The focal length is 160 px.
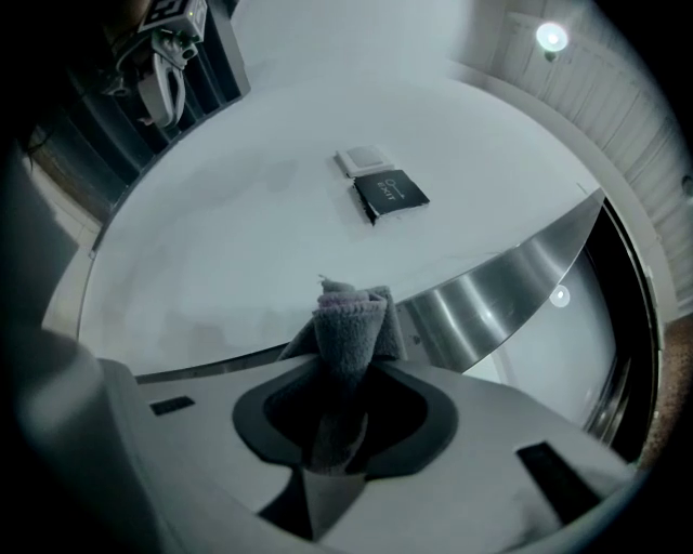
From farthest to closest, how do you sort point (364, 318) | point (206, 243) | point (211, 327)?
point (206, 243) → point (211, 327) → point (364, 318)

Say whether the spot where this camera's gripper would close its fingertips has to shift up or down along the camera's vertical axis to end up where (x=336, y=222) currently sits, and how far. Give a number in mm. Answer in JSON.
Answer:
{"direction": "up", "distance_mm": 115}

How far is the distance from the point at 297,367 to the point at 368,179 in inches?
10.04

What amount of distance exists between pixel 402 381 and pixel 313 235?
185mm

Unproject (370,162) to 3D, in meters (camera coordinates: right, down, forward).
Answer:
(0.042, -0.184, 0.253)

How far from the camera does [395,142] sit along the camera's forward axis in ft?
0.97

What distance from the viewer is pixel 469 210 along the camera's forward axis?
209 millimetres

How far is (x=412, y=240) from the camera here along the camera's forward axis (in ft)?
0.64

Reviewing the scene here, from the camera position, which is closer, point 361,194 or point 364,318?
point 364,318

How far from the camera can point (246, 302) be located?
0.575ft

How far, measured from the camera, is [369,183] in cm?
22.8

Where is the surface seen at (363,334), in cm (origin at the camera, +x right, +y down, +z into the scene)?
(0.9, 3.7, 8.7)

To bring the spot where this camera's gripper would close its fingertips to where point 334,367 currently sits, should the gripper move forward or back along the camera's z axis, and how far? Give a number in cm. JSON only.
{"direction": "back", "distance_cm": 2.3}

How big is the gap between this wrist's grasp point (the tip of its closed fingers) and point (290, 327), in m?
0.08

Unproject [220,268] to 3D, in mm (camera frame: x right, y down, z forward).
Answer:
(-180, 1, 197)

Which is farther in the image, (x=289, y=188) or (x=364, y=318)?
(x=289, y=188)

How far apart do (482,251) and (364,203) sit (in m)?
0.18

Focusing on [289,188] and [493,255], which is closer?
[493,255]

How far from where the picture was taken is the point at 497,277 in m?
0.13

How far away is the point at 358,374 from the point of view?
0.08 meters

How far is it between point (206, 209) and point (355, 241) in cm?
31.6

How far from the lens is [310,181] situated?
0.25 metres

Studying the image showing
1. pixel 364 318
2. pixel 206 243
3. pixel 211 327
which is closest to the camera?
pixel 364 318

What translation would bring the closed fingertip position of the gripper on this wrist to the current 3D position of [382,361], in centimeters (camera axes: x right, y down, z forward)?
(2.8, 0.1, -2.1)

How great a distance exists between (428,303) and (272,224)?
222 millimetres

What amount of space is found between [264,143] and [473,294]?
54.7 cm

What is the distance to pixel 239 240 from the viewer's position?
0.21 m
